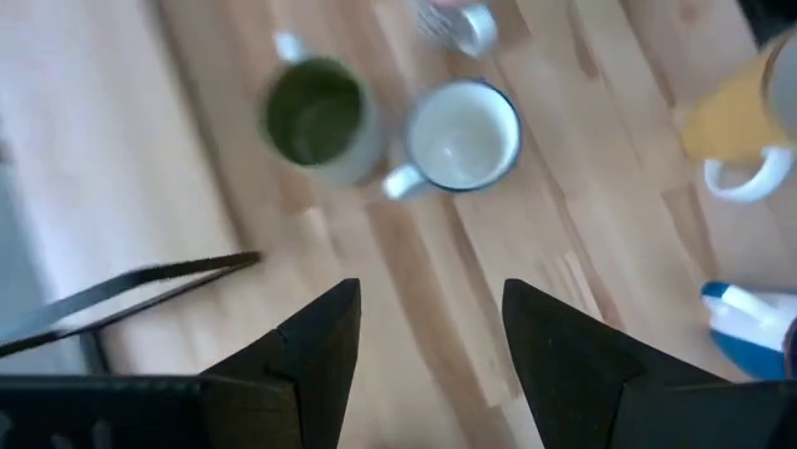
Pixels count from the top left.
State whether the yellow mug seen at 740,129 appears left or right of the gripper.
right
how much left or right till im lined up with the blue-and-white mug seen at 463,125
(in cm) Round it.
right 4
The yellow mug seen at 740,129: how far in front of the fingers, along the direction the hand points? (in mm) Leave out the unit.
210
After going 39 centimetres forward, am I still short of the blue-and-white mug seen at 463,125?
no
